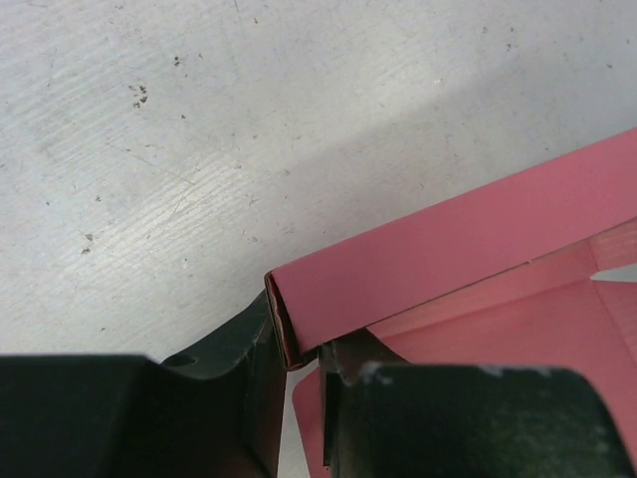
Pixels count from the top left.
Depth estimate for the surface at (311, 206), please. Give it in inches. 8
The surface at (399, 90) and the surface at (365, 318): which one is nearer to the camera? surface at (365, 318)
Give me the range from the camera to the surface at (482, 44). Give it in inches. 9
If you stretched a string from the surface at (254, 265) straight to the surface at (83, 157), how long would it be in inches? 4
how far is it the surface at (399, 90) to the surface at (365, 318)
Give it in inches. 6
